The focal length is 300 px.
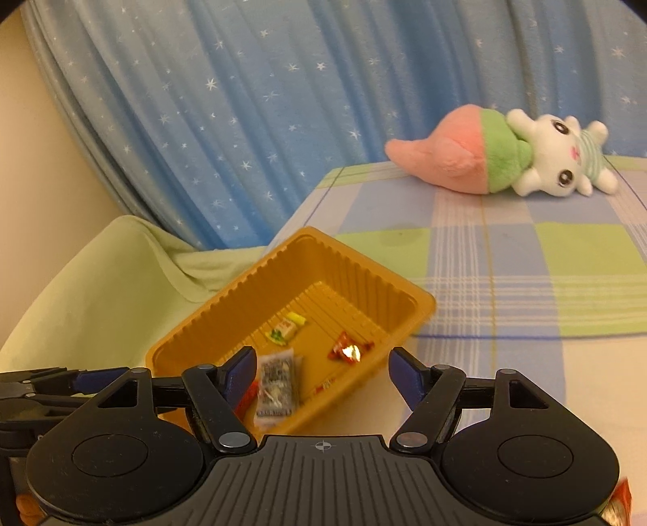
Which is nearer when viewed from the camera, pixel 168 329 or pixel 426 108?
pixel 426 108

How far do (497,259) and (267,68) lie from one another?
2.114 ft

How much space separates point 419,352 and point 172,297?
1127 mm

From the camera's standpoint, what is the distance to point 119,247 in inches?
38.11

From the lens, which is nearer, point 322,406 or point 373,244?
point 322,406

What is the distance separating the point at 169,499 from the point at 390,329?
279 millimetres

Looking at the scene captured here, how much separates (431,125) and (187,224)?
0.966 meters

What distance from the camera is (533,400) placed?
2.63 inches

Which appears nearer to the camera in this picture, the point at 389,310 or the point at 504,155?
the point at 389,310

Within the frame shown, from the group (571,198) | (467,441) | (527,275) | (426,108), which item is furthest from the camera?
(426,108)

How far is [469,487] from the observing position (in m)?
0.041

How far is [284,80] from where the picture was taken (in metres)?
0.597

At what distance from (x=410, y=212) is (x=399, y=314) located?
0.751ft

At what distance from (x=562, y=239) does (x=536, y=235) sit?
0.037 meters

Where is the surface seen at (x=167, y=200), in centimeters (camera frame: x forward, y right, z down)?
(105.0, -60.8, -31.4)

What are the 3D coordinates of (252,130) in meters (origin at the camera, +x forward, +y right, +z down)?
(0.733, -0.189, -0.407)

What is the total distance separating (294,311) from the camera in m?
0.379

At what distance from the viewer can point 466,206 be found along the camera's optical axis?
40.5cm

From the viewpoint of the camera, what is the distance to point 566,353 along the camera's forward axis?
20.5 centimetres

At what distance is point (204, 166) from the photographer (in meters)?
0.930

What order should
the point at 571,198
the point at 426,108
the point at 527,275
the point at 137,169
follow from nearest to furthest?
1. the point at 527,275
2. the point at 571,198
3. the point at 426,108
4. the point at 137,169

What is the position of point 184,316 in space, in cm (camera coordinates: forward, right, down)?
(110.4, -54.6, 14.1)

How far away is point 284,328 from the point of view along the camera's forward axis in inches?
13.69
